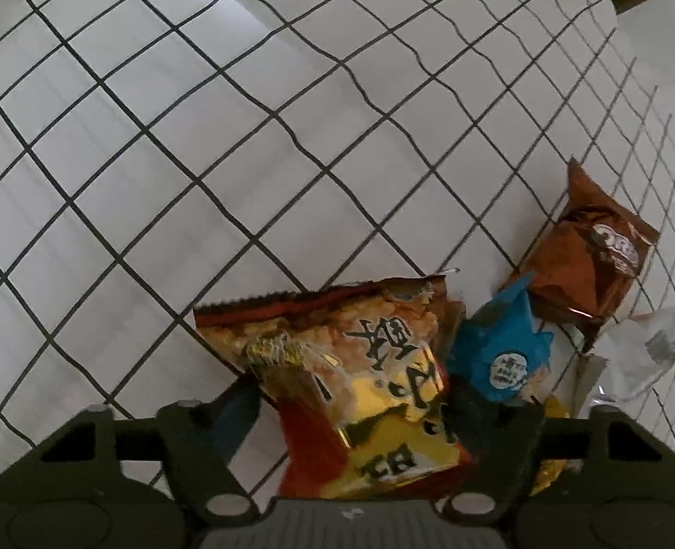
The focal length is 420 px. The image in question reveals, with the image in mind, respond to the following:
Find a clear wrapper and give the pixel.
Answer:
(640, 350)

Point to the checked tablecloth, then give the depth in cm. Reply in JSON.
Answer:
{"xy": [188, 133], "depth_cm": 17.1}

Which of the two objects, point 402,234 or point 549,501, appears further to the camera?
point 402,234

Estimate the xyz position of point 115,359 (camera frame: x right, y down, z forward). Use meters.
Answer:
(-0.094, 0.035, 0.155)

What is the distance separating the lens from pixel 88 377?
0.492 feet

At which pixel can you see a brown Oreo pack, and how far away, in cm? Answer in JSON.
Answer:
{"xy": [589, 267], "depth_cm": 19.5}

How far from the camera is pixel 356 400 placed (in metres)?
0.125

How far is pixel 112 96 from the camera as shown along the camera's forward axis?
0.160 m

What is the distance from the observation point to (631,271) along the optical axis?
0.190 m

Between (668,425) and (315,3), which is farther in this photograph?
(668,425)

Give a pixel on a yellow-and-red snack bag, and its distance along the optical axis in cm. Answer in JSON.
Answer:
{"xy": [356, 373], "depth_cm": 12.7}

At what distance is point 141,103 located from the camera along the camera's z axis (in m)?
0.165

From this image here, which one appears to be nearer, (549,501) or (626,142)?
(549,501)

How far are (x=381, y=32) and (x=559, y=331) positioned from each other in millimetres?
210

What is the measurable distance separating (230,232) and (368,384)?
9.0 centimetres

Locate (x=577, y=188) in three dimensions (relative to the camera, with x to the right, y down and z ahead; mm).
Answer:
(131, -48, 198)

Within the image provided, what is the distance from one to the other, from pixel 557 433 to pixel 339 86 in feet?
0.596

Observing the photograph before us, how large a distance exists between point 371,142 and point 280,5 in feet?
0.305

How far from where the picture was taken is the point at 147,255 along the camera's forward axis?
163 millimetres

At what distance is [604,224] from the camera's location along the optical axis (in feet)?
0.620

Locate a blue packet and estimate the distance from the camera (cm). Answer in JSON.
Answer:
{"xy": [506, 350], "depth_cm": 16.6}

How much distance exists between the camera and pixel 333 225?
191 millimetres
